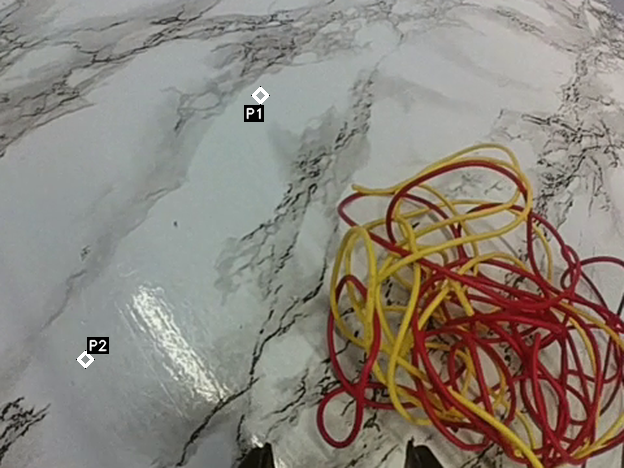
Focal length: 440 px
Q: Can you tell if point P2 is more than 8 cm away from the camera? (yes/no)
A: yes
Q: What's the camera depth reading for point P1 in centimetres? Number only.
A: 18.1
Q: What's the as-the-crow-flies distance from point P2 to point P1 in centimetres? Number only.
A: 12.5
